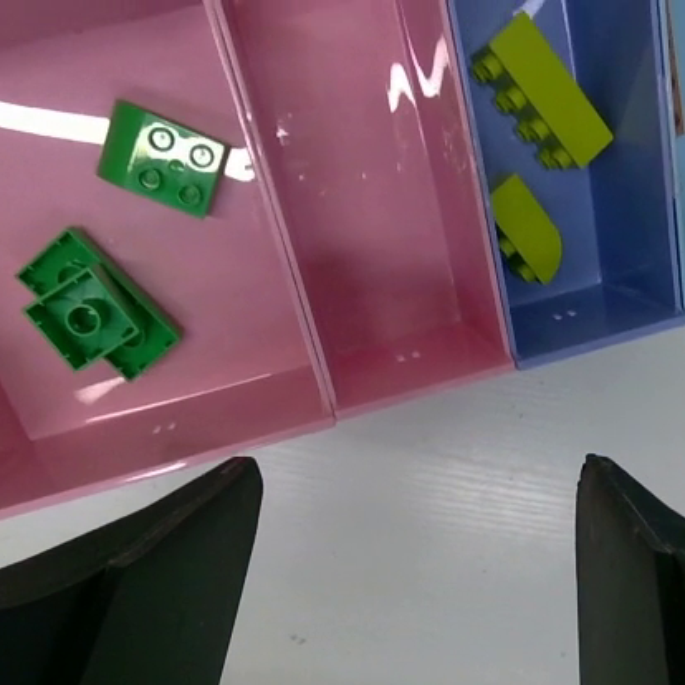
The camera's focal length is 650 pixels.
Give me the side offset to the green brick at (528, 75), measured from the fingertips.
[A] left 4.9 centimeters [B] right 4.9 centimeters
B
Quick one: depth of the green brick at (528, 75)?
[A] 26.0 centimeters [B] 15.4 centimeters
A
